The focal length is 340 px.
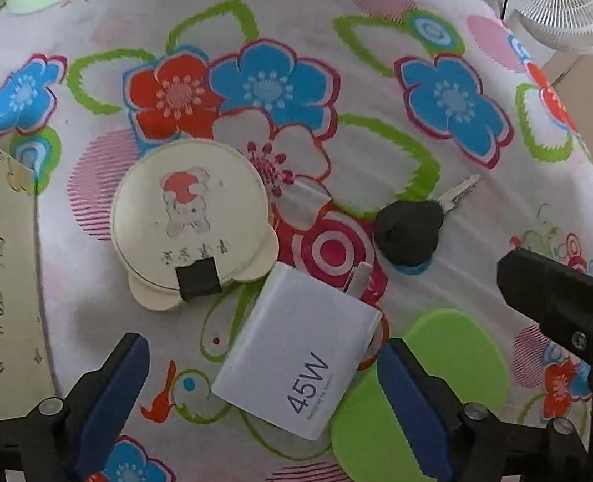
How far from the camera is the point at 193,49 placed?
7.08 inches

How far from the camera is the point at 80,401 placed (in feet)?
0.220

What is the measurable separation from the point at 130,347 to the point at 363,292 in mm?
99

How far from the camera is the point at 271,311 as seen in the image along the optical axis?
121 mm

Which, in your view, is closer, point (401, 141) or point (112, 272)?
point (112, 272)

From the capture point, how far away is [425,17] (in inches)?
7.99

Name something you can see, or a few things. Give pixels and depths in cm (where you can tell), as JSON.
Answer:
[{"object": "black-headed key", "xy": [410, 231], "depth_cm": 15.5}, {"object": "white floor fan", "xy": [574, 4]}, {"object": "cream round case", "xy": [191, 220], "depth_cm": 14.5}]

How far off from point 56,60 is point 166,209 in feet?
0.540

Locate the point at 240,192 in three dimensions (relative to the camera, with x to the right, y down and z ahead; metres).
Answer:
(-0.025, -0.022, 0.151)

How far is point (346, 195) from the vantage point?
162 millimetres

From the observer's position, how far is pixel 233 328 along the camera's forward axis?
0.144 metres

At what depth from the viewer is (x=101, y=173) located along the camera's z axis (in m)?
0.156

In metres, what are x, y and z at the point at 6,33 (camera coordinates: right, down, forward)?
(-0.262, -0.200, 0.184)

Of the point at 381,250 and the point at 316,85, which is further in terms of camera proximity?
the point at 316,85

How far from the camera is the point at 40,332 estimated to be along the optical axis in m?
0.128

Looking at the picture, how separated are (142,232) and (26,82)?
169mm

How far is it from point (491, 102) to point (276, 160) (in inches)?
5.98

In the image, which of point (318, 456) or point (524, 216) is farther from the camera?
point (524, 216)
